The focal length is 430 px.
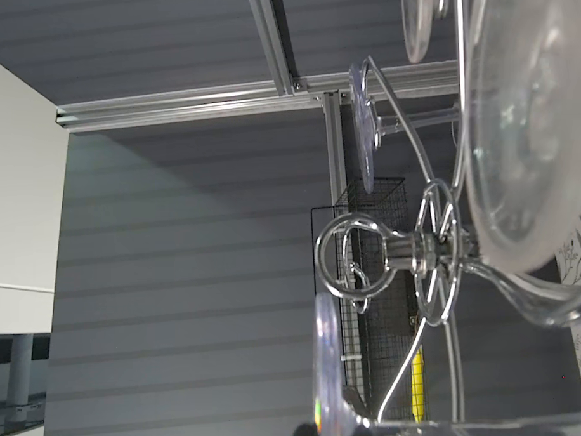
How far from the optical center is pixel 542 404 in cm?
70.5

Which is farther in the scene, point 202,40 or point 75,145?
point 75,145

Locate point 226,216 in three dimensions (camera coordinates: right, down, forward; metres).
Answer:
(-0.123, -0.005, 0.862)

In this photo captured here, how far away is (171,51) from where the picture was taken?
2.547ft

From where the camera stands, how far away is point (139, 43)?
75.4 centimetres

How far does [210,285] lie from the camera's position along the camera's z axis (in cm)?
83.7

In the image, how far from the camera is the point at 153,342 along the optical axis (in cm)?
82.9

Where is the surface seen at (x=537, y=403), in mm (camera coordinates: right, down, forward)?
(432, 302, 707)

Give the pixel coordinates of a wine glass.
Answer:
(539, 431)

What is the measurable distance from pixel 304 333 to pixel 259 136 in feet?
1.253

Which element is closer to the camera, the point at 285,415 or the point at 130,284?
the point at 285,415

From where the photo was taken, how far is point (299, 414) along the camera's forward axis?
0.762 meters

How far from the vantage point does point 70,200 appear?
921 mm

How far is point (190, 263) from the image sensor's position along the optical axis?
0.852 metres

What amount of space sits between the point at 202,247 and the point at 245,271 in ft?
0.319

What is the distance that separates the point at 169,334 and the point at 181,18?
0.519 metres

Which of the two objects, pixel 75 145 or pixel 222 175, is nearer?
pixel 222 175

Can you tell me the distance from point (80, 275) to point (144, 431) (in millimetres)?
302
